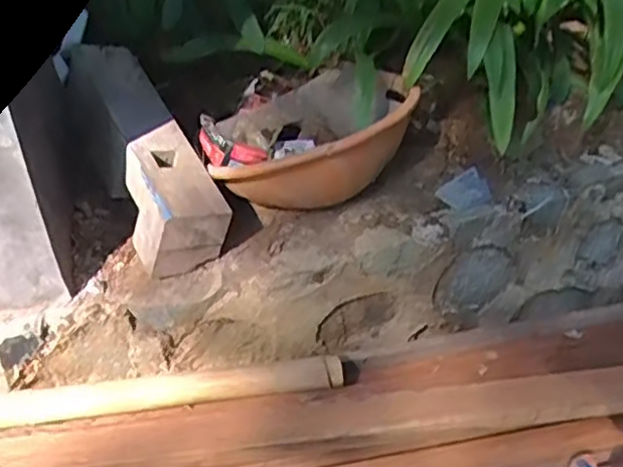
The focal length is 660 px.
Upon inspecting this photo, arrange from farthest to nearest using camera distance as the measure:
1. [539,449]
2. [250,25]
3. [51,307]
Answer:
[250,25], [539,449], [51,307]

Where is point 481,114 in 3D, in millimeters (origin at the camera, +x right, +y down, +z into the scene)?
(346, -243, 1353)

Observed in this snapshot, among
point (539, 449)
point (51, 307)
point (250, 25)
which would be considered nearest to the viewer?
point (51, 307)

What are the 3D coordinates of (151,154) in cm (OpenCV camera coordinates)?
(-26.9, -13.3, 111.7)

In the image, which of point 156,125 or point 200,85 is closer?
point 156,125

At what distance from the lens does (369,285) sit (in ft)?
3.956

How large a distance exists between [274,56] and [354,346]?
62.3 centimetres

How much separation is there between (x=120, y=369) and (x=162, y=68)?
2.148ft

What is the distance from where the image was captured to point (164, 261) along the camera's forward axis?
1074 mm

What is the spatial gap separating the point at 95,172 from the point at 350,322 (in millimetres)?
555

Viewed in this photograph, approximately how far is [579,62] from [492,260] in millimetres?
450

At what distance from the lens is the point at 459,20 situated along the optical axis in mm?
1179

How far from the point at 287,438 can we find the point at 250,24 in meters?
0.813

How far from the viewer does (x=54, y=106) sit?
1.286 m

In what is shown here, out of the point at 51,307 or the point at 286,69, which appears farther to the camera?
the point at 286,69

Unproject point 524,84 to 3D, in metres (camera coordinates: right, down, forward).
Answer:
(0.396, -0.277, 1.233)

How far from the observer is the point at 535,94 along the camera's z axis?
1216mm

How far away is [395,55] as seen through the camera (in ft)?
4.789

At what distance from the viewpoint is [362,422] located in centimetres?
107.0

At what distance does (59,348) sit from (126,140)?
0.361 m

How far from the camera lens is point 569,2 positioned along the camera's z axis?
1230 millimetres

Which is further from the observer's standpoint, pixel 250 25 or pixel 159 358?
pixel 250 25

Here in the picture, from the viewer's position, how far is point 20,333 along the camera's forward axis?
1028mm
